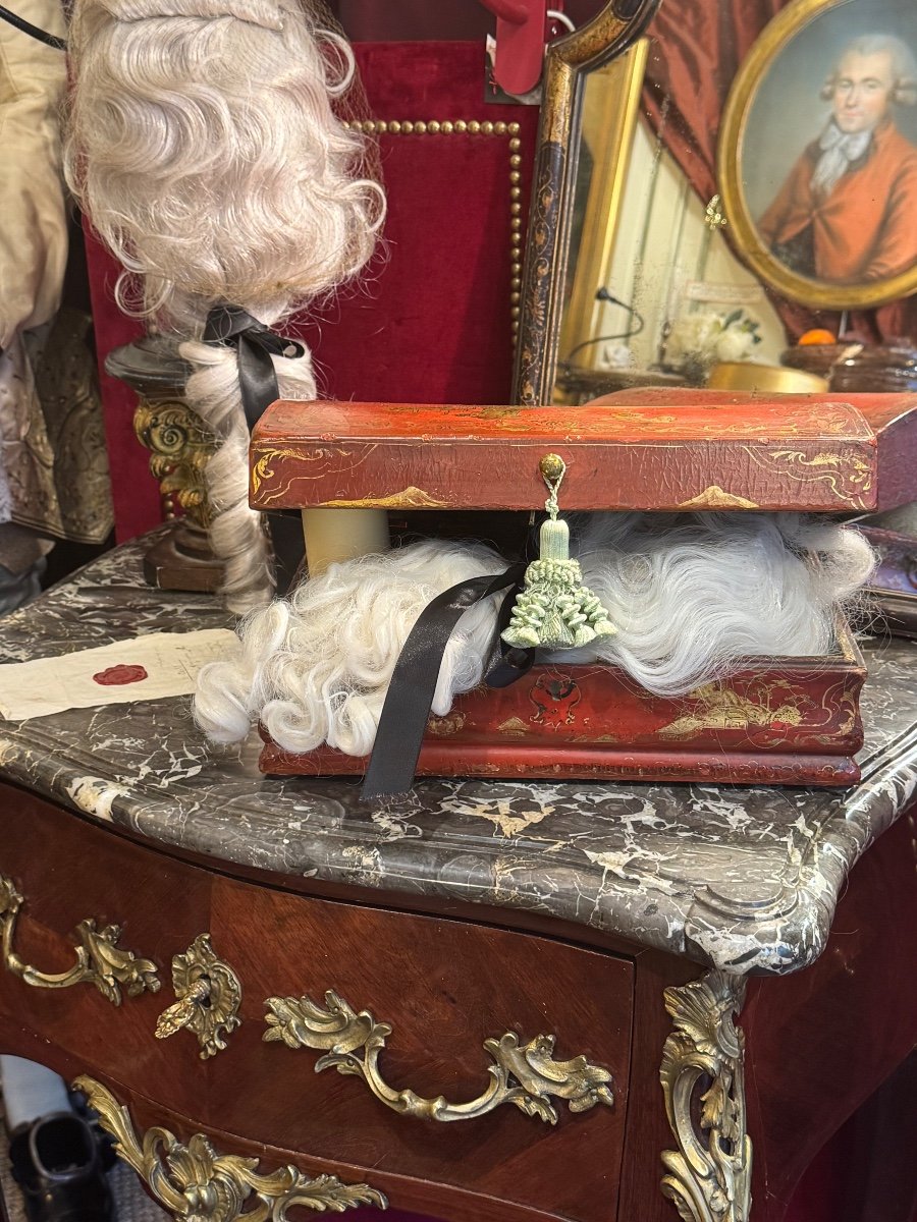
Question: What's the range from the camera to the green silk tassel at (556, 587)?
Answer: 86.6 cm

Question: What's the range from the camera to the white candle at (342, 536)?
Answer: 93.1 cm

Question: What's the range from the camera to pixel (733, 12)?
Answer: 110.5 cm

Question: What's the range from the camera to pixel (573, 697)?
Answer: 88.5 cm

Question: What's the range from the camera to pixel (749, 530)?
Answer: 92.4 cm

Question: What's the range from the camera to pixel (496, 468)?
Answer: 86.3 cm

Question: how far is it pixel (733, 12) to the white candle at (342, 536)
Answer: 46.0 cm

